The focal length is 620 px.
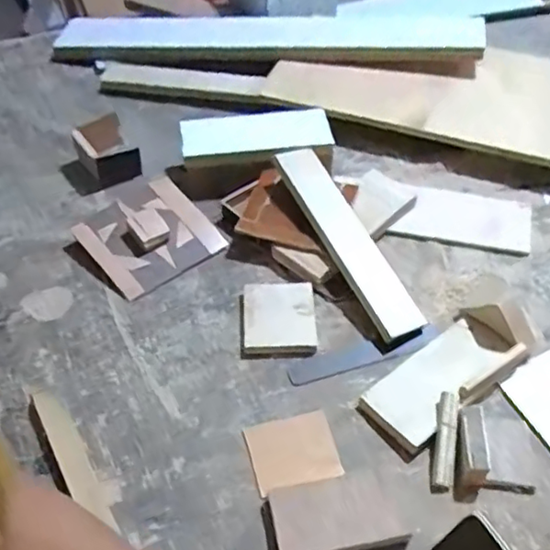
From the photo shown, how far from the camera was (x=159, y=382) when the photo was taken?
1.849 ft

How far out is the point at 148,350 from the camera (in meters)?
0.588

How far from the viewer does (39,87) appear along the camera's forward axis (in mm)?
905

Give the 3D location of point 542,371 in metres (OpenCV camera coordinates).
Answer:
(0.251, 0.091, 0.562)

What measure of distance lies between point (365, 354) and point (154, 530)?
24.7 cm

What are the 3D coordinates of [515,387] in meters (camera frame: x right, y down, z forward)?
(0.222, 0.105, 0.553)

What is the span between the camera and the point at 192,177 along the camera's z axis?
0.712m

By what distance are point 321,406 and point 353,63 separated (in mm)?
500

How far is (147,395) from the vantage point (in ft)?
1.824

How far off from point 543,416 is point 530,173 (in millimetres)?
315

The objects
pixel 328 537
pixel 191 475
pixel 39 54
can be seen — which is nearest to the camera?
pixel 328 537

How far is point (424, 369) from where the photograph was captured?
549 millimetres

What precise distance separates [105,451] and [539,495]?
36.7 centimetres

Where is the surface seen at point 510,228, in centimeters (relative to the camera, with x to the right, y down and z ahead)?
(25.9, -4.8, 68.5)

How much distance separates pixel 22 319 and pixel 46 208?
0.160 metres

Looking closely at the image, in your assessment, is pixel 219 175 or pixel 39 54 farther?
pixel 39 54

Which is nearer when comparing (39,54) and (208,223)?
(208,223)

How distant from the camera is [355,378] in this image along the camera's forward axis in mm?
565

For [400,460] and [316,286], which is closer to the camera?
[400,460]

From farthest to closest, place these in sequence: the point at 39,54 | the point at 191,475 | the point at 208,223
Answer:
the point at 39,54, the point at 208,223, the point at 191,475

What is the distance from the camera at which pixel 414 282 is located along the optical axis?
25.49 inches

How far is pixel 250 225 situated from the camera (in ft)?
2.168

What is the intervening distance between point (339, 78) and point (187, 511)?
591 millimetres
